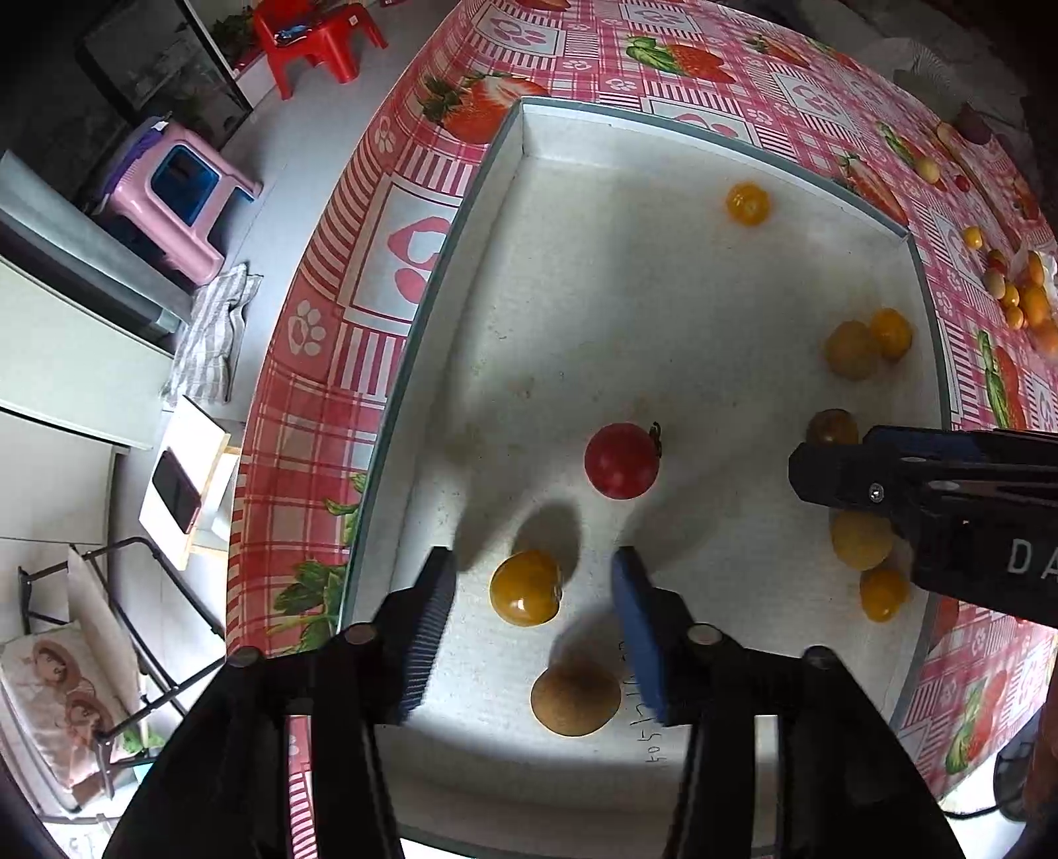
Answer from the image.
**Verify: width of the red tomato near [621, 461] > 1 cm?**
yes

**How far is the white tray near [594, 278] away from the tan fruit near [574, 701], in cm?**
approximately 14.7 cm

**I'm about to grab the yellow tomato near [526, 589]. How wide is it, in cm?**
approximately 2.1 cm

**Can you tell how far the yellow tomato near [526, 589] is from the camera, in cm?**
approximately 11.1 cm

